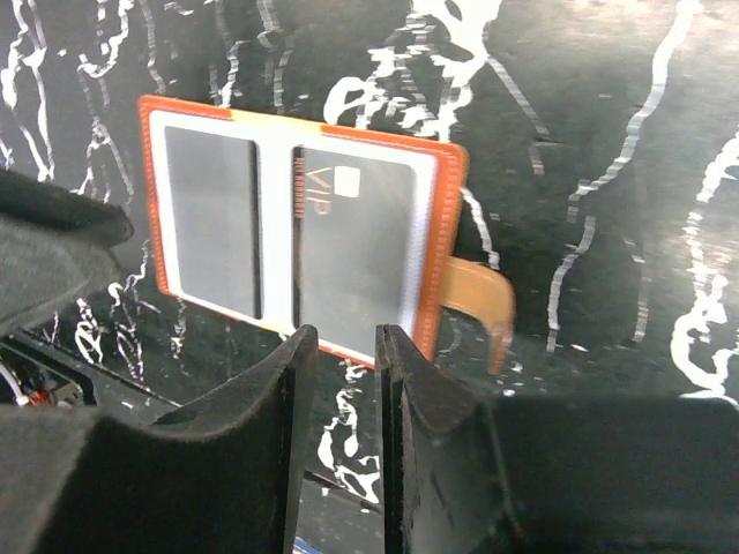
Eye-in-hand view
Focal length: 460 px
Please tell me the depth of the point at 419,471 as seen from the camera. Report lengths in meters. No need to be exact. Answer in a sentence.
From the lens, the point at 419,471 is about 0.06m away.

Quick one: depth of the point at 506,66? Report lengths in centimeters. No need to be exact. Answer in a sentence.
The point at 506,66 has a depth from the camera of 14cm.

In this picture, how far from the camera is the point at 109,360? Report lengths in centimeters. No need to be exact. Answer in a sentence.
The distance from the camera to the point at 109,360 is 32cm.

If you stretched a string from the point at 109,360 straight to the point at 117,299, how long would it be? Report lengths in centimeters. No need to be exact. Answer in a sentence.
A straight line from the point at 109,360 to the point at 117,299 would be 6cm long.

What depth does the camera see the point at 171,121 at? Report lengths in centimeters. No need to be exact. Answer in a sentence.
Measured from the camera, the point at 171,121 is 21cm away.

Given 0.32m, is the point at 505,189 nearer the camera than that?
yes

